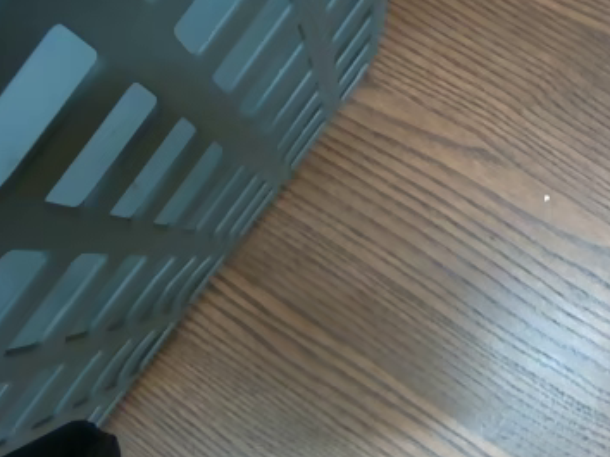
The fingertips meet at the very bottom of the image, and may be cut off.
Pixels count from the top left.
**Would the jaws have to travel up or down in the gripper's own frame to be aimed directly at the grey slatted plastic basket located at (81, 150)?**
up

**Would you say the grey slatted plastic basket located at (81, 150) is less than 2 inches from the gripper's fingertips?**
no

